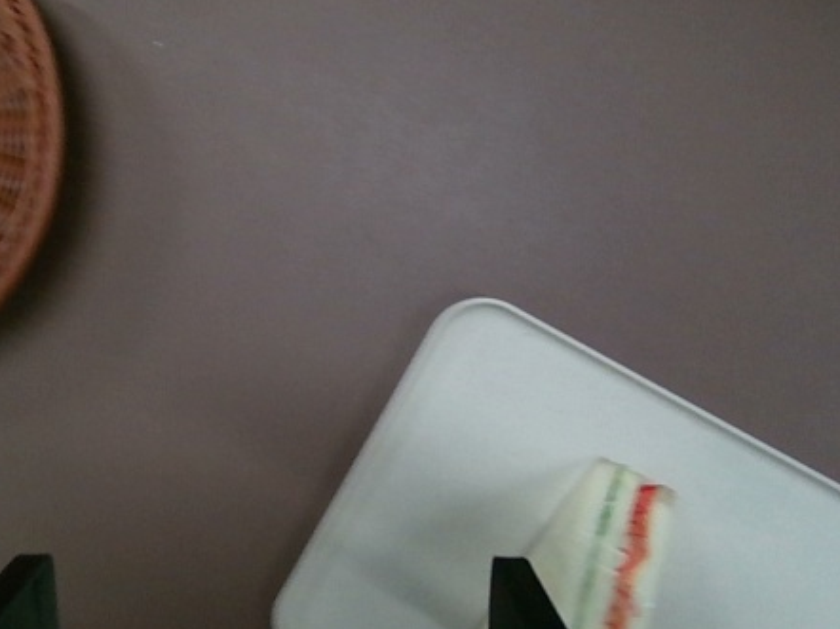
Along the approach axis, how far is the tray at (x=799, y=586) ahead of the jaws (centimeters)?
24.8
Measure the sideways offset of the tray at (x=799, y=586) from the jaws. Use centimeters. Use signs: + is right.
28.9
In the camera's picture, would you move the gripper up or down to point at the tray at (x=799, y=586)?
down
